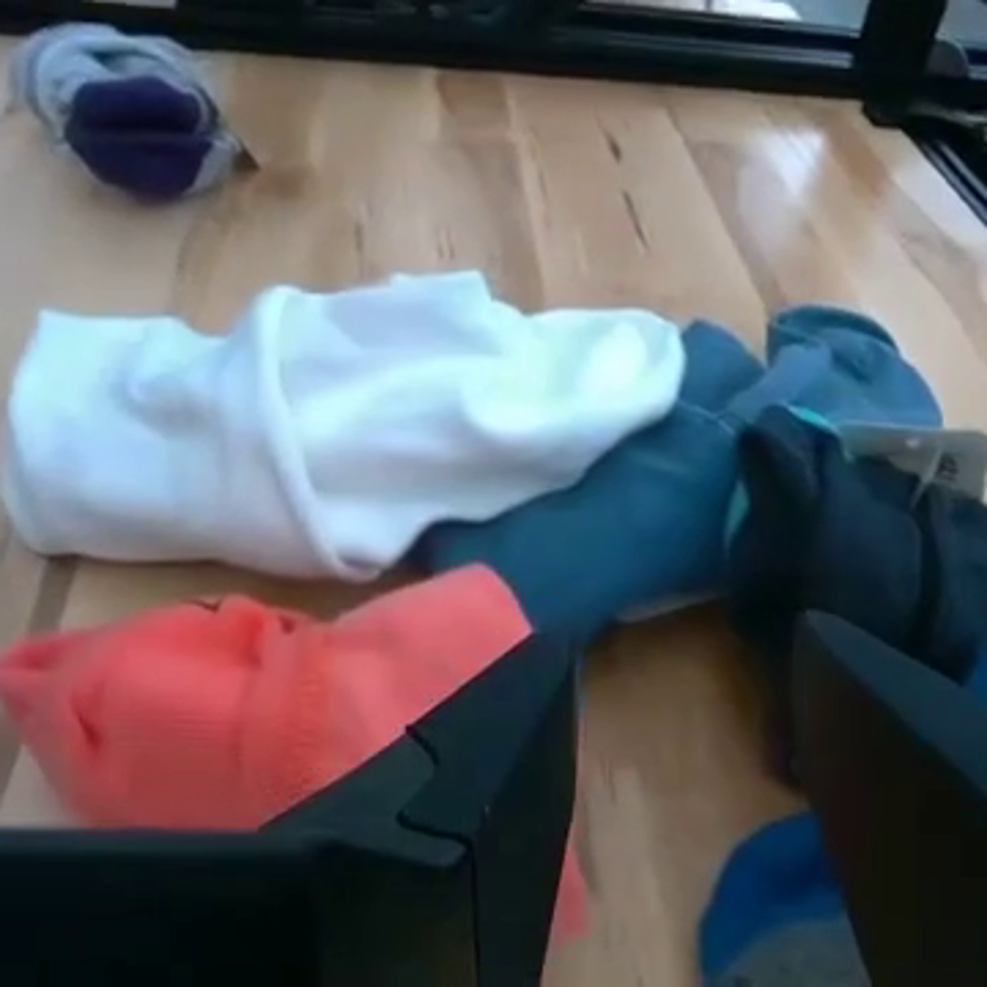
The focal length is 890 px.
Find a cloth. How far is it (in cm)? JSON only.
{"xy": [393, 407], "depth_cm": 20.7}
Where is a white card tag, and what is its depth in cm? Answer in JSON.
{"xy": [941, 453], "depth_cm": 21.5}
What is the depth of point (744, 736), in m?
0.220
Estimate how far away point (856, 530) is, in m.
0.197
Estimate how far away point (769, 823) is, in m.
0.204
